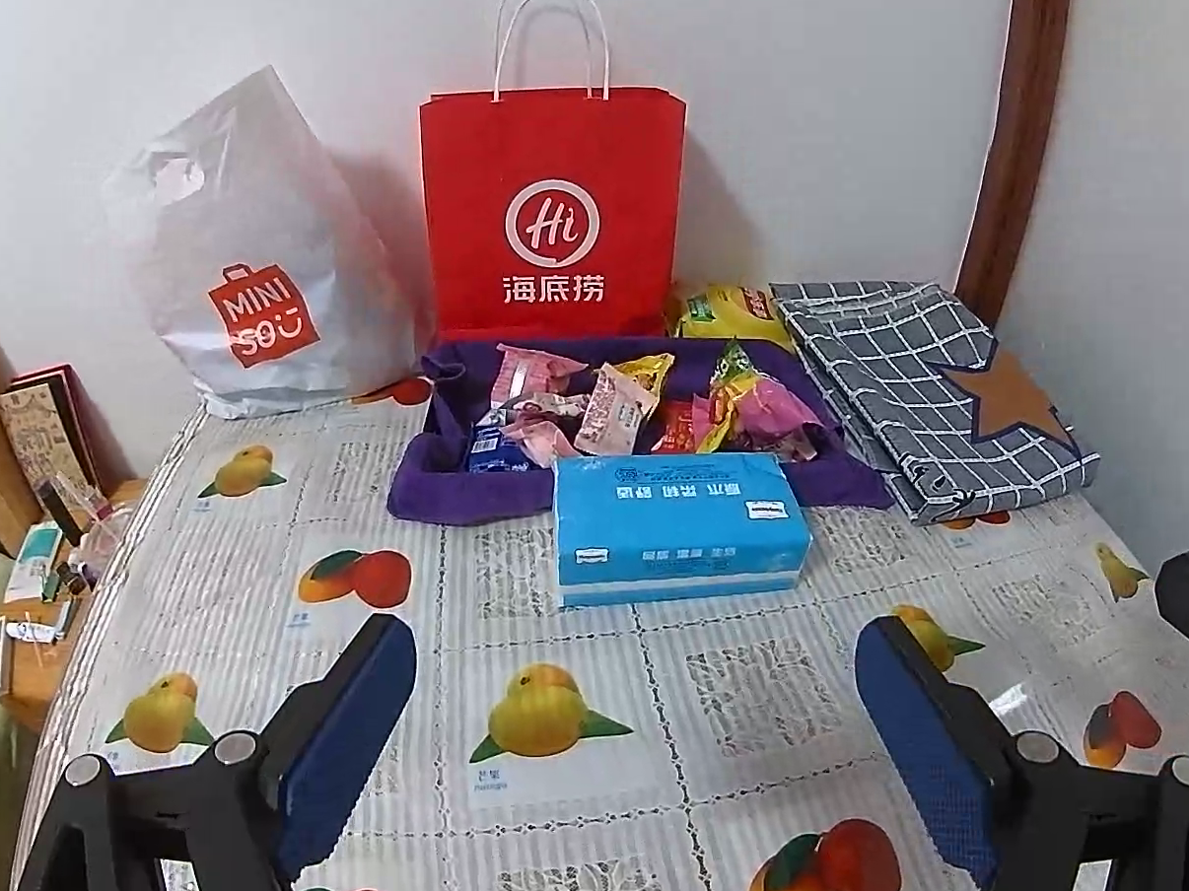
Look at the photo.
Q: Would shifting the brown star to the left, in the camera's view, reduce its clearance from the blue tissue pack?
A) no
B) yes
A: B
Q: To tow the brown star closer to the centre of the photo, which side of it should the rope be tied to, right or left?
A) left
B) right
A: A
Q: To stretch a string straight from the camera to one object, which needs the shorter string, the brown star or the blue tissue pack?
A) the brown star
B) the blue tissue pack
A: B
